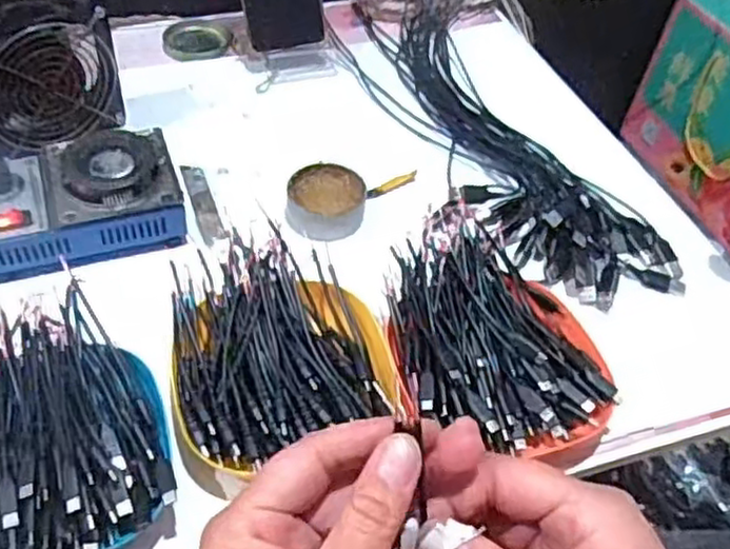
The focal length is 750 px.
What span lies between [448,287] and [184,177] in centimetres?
25.6

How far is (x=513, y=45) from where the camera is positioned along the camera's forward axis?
79.6 centimetres

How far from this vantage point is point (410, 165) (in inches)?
25.84

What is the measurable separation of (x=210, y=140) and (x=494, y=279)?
29.4 cm

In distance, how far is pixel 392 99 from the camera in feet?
2.376

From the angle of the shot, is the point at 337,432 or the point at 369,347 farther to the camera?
the point at 369,347

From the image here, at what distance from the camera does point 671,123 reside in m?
1.070

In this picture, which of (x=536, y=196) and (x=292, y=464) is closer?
(x=292, y=464)

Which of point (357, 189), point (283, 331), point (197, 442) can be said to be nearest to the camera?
point (197, 442)

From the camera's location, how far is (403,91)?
2.415 feet

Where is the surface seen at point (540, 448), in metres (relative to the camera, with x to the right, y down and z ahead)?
(0.112, 0.111, 0.485)

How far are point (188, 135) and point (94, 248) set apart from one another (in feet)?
0.554

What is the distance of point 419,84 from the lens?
0.744 metres

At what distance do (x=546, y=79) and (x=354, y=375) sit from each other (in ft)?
1.416

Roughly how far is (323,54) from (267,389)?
40.8 centimetres

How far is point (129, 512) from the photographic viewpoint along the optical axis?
41.3cm

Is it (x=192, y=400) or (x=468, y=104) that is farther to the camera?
(x=468, y=104)

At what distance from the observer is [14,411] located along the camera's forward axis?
1.413ft

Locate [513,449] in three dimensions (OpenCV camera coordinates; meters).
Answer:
(0.092, 0.108, 0.470)

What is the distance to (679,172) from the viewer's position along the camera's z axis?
1070 mm

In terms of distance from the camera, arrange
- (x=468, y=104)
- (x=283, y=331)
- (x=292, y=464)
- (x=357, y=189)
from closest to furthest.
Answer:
(x=292, y=464) → (x=283, y=331) → (x=357, y=189) → (x=468, y=104)

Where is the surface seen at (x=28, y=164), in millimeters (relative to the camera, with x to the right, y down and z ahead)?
(-256, -83, 564)

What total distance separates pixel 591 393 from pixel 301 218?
25.4 centimetres
